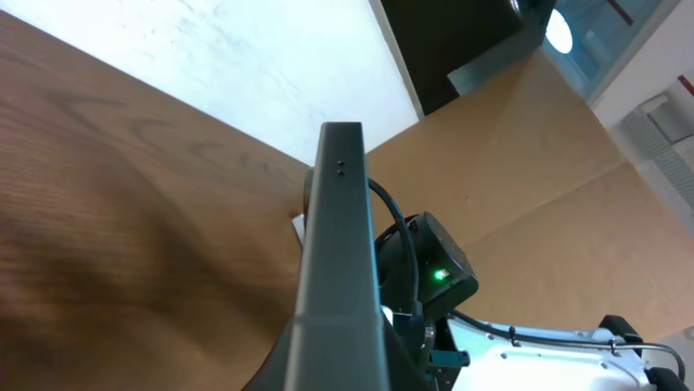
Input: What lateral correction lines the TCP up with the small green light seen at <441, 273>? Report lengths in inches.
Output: Right 2.5 inches
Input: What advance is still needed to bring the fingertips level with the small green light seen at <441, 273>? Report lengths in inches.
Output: Approx. 4.8 inches
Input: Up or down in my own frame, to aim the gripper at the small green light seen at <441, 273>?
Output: Down
